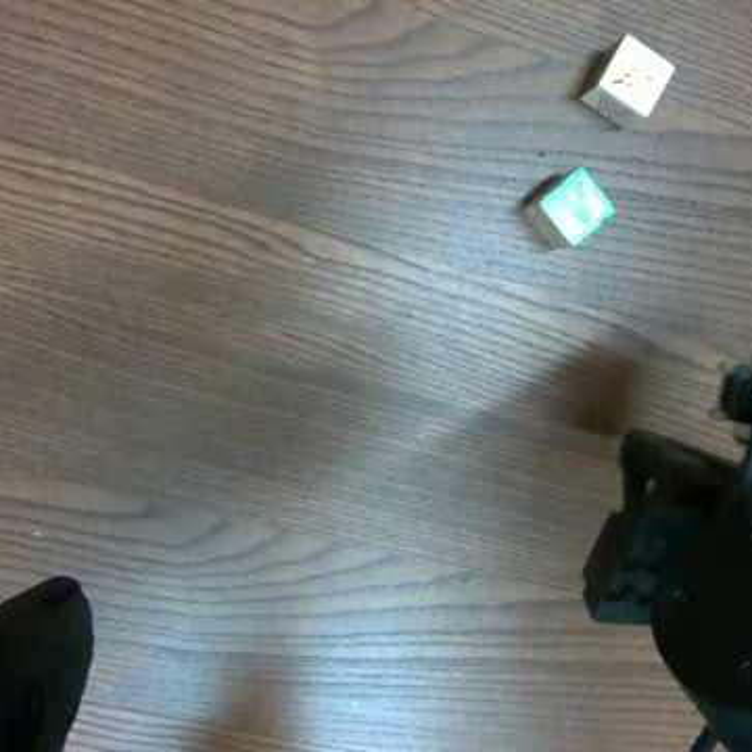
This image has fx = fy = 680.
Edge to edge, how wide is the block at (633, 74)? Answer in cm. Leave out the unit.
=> 3.5
